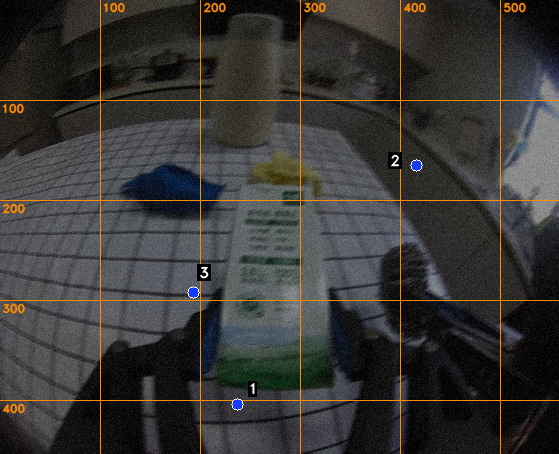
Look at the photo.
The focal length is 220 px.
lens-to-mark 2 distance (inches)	48.6
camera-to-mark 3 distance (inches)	7.3
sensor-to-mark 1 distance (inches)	5.0
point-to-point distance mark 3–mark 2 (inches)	64.4
